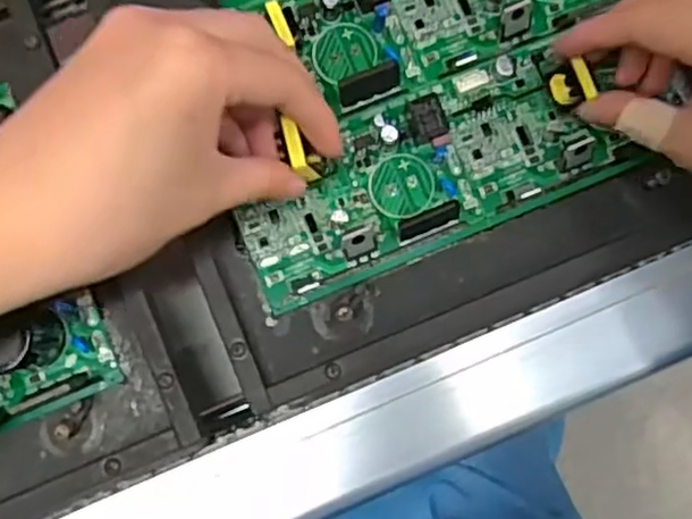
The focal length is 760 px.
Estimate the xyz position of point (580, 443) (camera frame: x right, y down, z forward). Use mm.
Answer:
(326, 255, 1052)

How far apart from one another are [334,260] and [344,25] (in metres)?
0.115

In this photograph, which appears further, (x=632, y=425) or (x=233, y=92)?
(x=632, y=425)

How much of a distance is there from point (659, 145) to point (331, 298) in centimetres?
15.9

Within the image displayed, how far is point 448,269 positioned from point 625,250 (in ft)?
0.282

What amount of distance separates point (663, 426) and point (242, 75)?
3.281ft

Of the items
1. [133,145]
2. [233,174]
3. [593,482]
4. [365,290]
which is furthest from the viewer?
[593,482]

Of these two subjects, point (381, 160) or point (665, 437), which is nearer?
point (381, 160)

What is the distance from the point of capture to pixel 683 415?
1068 millimetres

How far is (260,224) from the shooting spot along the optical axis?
0.358 meters

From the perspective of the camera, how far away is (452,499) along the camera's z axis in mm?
475

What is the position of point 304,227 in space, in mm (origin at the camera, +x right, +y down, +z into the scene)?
(-19, -15, 358)

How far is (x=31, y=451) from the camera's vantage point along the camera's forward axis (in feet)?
1.133

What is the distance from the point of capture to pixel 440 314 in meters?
0.356

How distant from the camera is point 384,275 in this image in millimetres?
357

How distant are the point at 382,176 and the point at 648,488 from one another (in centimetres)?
90.4

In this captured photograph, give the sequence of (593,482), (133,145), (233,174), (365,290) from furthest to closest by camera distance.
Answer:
(593,482) > (365,290) > (233,174) > (133,145)

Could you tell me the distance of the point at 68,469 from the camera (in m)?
0.344

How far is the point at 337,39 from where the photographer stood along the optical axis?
367 mm

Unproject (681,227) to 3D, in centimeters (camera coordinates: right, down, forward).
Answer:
(16.1, -1.5, 36.1)

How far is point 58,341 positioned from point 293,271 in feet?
0.370

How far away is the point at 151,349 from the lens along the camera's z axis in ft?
1.125

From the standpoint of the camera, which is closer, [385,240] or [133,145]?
[133,145]
